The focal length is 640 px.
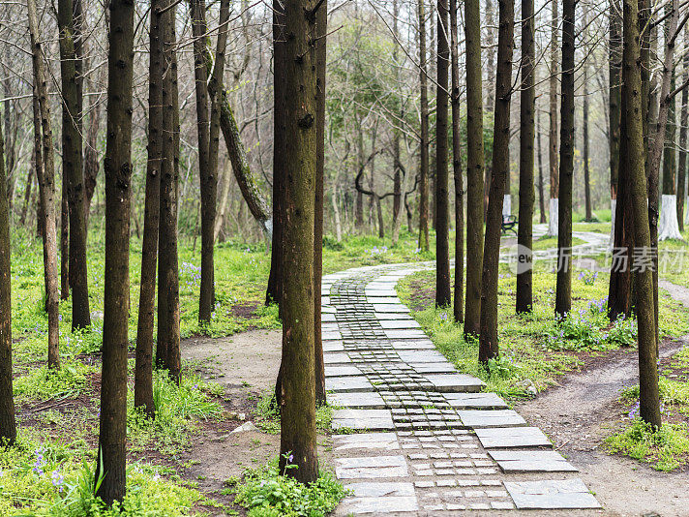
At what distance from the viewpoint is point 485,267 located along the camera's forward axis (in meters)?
7.65

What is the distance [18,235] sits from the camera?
1671 centimetres

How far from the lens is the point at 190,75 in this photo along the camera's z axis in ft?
60.7

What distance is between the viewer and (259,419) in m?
6.12

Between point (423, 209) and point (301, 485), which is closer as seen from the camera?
point (301, 485)

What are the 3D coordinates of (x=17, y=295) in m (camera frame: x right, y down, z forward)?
(-5.72, 0.65, 11.17)

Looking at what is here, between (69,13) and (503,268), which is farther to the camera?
(503,268)

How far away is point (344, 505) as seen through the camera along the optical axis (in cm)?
429

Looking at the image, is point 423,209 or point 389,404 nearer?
point 389,404

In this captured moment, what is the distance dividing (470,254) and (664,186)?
42.1 feet

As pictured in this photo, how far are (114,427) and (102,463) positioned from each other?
222 millimetres

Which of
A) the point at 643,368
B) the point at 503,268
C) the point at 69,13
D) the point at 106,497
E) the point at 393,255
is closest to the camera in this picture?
the point at 106,497

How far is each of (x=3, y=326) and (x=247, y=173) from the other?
869cm

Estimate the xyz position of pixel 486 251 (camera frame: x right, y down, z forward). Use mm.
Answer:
(1667, -86, 7570)

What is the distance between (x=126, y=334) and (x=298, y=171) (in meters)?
1.53

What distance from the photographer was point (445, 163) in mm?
10093

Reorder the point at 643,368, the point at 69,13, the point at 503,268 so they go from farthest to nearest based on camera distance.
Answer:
the point at 503,268, the point at 69,13, the point at 643,368

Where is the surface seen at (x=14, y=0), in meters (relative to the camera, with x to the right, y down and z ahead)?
(-4.91, -3.83, 9.47)

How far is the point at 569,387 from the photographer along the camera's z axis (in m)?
7.36

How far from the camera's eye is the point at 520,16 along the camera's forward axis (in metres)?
10.5

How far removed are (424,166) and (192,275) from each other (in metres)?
6.40

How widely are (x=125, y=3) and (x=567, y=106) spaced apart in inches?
302

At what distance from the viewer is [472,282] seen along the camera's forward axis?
830cm
